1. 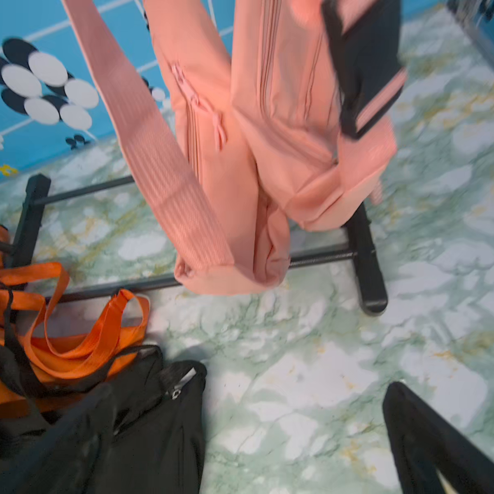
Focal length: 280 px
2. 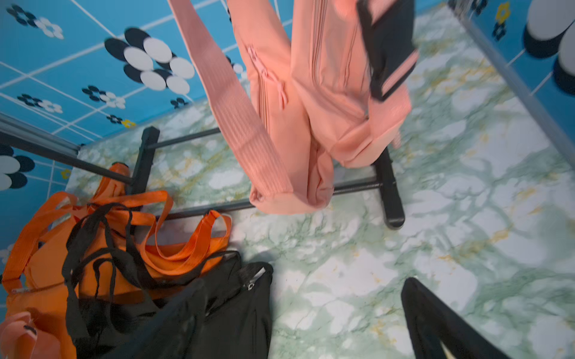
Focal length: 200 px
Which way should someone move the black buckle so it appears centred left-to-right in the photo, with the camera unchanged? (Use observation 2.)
left
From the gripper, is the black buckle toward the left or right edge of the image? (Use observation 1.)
right
